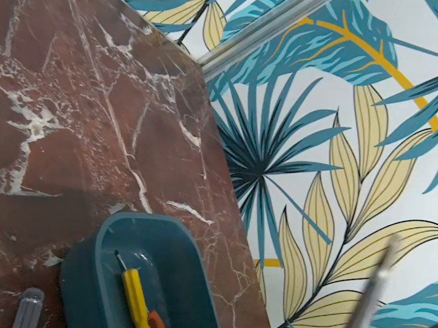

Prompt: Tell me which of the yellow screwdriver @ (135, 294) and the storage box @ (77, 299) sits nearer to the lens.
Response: The storage box, it seems.

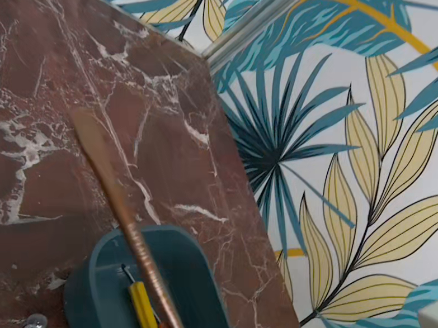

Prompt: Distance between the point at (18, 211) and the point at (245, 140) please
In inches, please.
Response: It's about 22.4 in.

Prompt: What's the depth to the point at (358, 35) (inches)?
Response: It's roughly 29.0 in from the lens.

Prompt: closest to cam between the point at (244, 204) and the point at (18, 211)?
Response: Pretty sure it's the point at (18, 211).

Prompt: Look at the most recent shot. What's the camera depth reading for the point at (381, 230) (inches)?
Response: I'd say 26.4 in.

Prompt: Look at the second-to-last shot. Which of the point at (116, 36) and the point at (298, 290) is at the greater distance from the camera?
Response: The point at (298, 290) lies farther out.

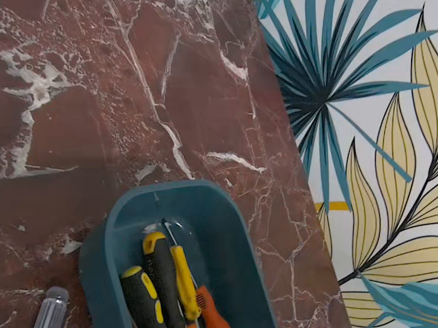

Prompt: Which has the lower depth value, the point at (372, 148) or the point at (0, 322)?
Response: The point at (0, 322) is the nearer one.

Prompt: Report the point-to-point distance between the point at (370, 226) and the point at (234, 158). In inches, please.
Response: approx 12.0 in

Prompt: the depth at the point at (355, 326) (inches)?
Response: Looks like 26.7 in.

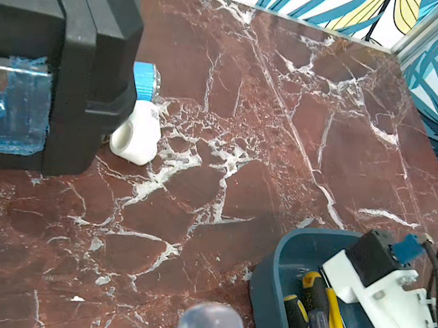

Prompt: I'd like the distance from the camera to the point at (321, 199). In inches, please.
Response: It's about 19.9 in away.

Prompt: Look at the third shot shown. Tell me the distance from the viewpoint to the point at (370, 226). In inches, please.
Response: I'd estimate 26.1 in.

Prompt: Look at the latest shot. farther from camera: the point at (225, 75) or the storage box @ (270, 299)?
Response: the point at (225, 75)

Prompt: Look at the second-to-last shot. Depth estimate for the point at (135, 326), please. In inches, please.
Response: About 11.7 in.

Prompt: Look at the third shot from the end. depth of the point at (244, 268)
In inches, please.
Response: Roughly 23.7 in.

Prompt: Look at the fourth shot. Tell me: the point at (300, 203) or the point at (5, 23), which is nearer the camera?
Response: The closer one is the point at (5, 23).

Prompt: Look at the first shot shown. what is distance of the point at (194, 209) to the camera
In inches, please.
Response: The camera is 23.5 in from the point at (194, 209).

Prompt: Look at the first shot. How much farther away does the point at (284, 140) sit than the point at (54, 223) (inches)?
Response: It's 18.1 in deeper.

